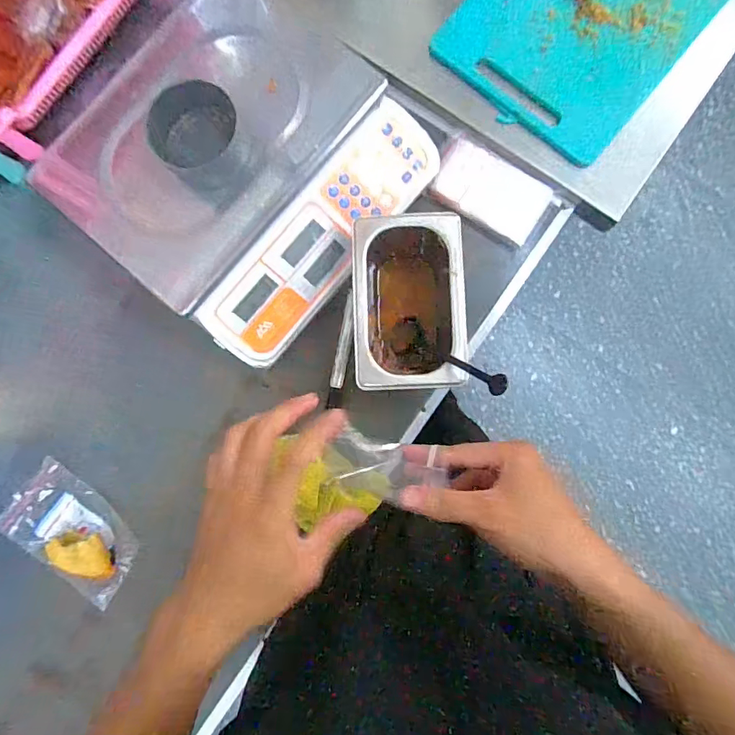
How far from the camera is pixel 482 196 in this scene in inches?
22.43

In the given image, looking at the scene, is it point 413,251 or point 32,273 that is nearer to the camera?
point 413,251

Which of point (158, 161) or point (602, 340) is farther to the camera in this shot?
point (602, 340)

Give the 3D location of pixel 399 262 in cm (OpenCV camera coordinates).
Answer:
(3.7, -12.2, 55.5)

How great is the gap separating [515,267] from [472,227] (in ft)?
0.23

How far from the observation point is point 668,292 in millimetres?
543

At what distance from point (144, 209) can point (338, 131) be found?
0.713 ft

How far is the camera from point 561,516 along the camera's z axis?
1.046 feet

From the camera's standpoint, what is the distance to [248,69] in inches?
19.74

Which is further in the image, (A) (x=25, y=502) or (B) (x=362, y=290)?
(A) (x=25, y=502)

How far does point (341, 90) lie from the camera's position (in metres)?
0.50

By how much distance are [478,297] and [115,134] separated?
1.420 feet

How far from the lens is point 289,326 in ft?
1.78

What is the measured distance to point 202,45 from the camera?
507 millimetres

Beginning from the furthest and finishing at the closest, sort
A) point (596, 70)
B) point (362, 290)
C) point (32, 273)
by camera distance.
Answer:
point (32, 273) > point (596, 70) > point (362, 290)

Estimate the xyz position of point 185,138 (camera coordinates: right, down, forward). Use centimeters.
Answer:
(-18.5, -23.5, 49.0)

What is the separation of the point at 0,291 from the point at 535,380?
69.2cm

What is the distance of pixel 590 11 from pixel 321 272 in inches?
17.49

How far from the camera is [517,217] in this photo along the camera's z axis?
0.57 meters

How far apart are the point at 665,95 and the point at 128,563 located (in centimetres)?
83.0

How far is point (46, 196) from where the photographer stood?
52.6cm

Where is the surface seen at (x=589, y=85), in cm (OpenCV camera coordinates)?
(26.1, -33.3, 55.1)

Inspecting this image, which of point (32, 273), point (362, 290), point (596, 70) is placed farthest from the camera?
point (32, 273)
